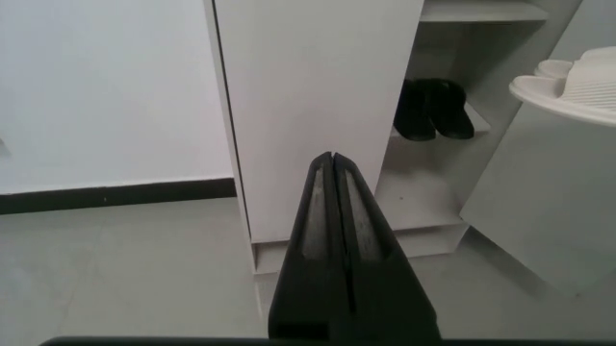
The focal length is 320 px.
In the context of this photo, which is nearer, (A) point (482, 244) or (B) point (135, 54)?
(B) point (135, 54)

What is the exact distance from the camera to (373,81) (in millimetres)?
453

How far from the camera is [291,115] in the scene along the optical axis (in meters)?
0.468

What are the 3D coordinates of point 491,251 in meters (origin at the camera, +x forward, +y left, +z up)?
(0.886, -0.518, -0.214)

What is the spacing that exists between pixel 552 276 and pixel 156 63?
93.2 cm

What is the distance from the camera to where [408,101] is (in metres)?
0.676

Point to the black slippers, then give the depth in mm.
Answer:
(435, 109), 672 mm

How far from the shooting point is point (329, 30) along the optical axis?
39.3 cm

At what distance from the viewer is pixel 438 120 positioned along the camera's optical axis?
0.650m

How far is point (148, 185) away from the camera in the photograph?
0.905 meters

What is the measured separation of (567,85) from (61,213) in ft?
3.796

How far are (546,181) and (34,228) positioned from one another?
1245mm

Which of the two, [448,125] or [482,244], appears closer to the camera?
[448,125]

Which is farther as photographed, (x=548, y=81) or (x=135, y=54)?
(x=135, y=54)

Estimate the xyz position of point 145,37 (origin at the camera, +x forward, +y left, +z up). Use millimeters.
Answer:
(647, 331, 285)

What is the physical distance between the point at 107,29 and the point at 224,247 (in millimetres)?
565

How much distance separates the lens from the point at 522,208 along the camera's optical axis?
622 millimetres

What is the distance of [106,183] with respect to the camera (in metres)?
0.886
